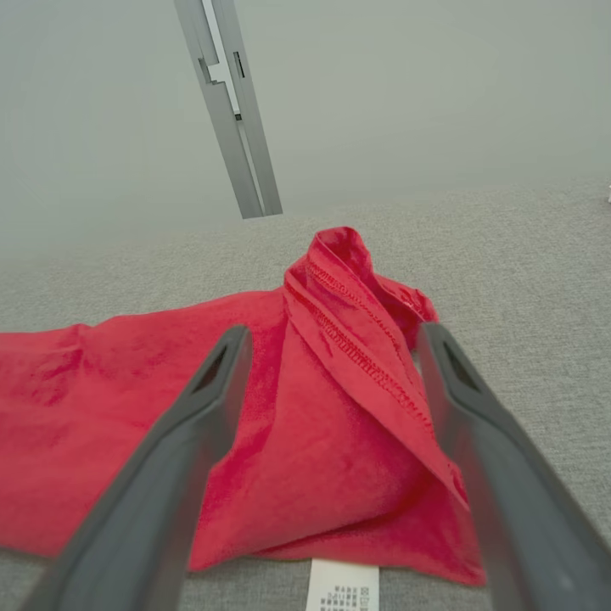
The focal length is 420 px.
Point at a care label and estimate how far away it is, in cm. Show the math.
Position in the image: (344, 584)
Edge pixels: (309, 584), (378, 584)
Size in pixels = 378 - 309 = 69 px
Actual size: about 2.5 cm
Distance = focal length * actual size / size in pixels = 420 * 2.5 / 69 = 15.2 cm
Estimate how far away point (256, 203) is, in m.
0.751
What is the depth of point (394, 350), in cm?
18.3
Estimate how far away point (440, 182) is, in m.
0.707
